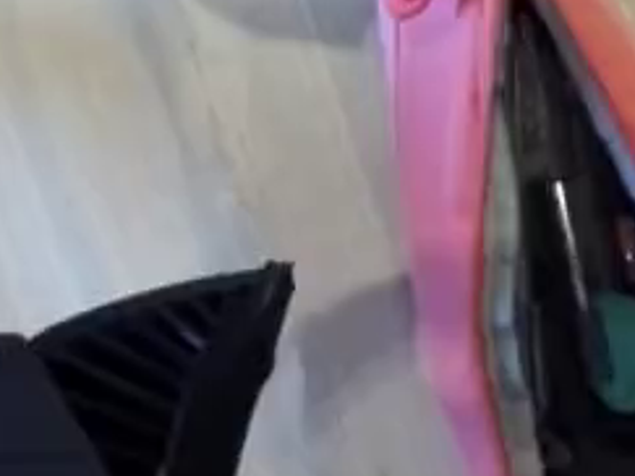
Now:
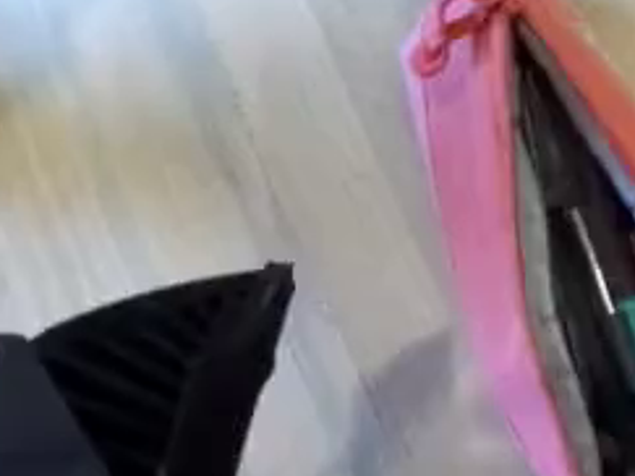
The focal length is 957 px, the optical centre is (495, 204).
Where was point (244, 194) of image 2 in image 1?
[177, 109]
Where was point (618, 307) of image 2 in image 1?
[592, 302]
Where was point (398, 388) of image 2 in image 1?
[332, 353]
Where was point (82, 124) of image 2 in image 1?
out of view
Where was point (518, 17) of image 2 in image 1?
out of view
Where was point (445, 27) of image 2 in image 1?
out of view
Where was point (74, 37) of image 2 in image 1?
out of view
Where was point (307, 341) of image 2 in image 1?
hidden
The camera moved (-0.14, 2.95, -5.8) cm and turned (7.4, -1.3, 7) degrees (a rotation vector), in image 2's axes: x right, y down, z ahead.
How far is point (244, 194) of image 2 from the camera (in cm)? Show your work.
Same point in image 1: (177, 109)
Lens distortion: small
Without the rotation = (177, 109) rotated by (-7.4, 1.3, -7) degrees = (200, 271)
Disparity in y = 271 - 194 = 77 px
Pixels from centre = 271 - 204 = 67 px
Depth = (focal length × move down - pixels from centre × move ahead) / disparity = (957 × 2.95 - 67 × (-5.8)) / 77 = (2823.15 - (-388.6)) / 77 = 3211.75 / 77 = 41.7 cm
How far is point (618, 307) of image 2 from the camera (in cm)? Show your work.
Same point in image 1: (592, 302)
Lens distortion: small
Without the rotation = (592, 302) rotated by (-7.4, 1.3, -7) degrees = (635, 415)
Disparity in y = 415 - 307 = 108 px
Pixels from centre = 415 - 204 = 211 px
Depth = (focal length × move down - pixels from centre × move ahead) / disparity = (957 × 2.95 - 211 × (-5.8)) / 108 = (2823.15 - (-1223.8)) / 108 = 4046.95 / 108 = 37.5 cm
